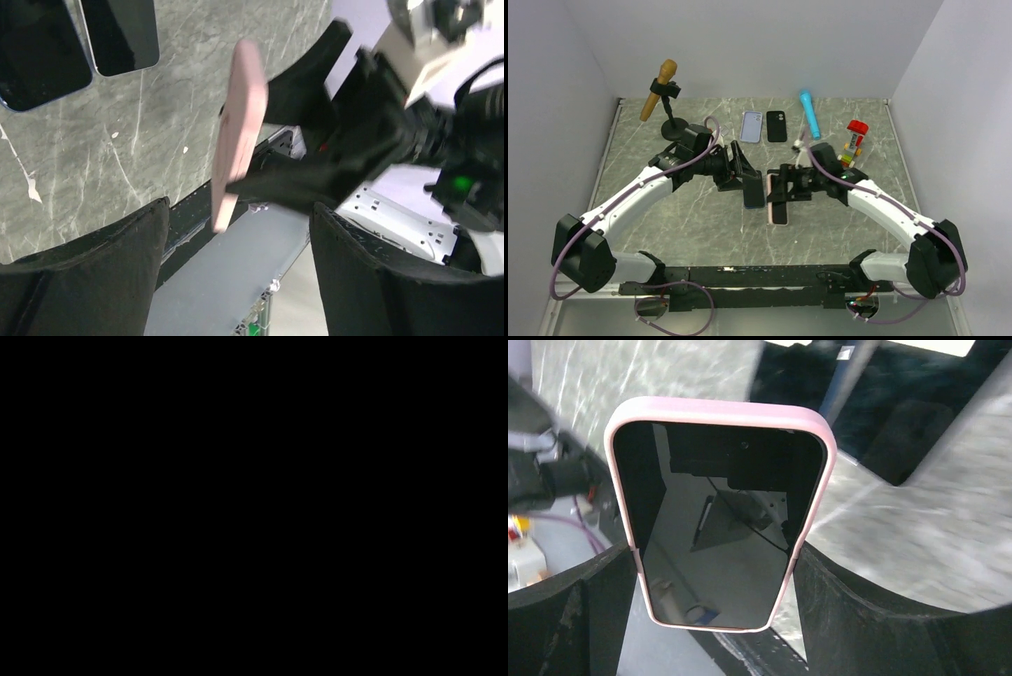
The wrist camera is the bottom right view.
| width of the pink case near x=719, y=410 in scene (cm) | 7.3 |
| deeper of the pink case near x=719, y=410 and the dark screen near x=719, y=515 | dark screen |
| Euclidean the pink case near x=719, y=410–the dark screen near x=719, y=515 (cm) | 4.3 |
